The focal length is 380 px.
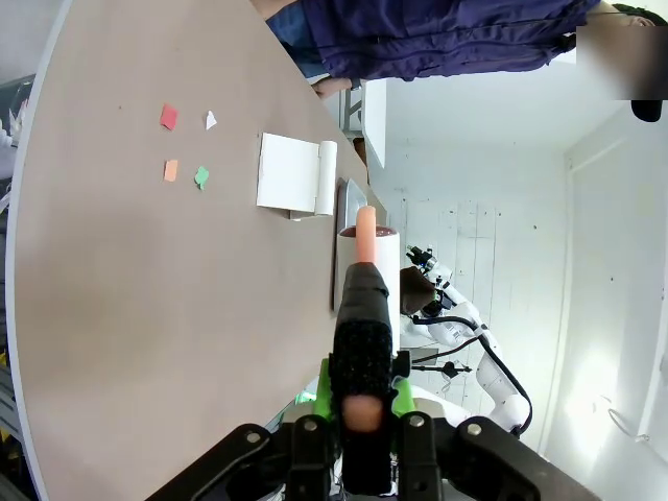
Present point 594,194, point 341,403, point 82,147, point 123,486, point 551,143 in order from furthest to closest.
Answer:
point 551,143 → point 594,194 → point 123,486 → point 82,147 → point 341,403

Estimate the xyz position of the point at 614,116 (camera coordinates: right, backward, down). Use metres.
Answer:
(2.353, -2.411, -1.174)

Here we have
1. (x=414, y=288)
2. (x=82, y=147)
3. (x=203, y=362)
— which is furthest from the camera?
(x=414, y=288)

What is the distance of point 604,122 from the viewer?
2596 mm

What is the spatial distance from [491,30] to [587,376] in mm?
3311

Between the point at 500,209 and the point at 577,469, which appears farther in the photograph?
the point at 500,209

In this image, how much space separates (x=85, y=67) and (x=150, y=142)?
0.094m

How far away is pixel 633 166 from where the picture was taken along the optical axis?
7.189 feet

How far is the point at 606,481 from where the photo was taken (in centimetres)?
195.3

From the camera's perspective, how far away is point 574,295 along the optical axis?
3.315 metres

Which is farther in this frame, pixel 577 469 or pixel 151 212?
pixel 577 469

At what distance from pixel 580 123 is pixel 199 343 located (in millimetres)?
3676

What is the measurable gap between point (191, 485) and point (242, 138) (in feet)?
1.411

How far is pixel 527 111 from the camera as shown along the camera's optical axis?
2.947m

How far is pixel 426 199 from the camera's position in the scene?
4.040 m

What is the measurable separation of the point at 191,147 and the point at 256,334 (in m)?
0.279

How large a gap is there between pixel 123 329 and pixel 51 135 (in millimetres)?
160

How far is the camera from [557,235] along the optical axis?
3.560 m

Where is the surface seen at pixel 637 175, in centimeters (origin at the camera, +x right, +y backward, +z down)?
(226.4, -214.1, -60.0)

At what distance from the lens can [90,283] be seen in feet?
0.768

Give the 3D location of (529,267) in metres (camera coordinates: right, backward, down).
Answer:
(2.074, -3.659, 0.122)

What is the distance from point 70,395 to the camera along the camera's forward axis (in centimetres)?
21.0

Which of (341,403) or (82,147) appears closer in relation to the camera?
(341,403)
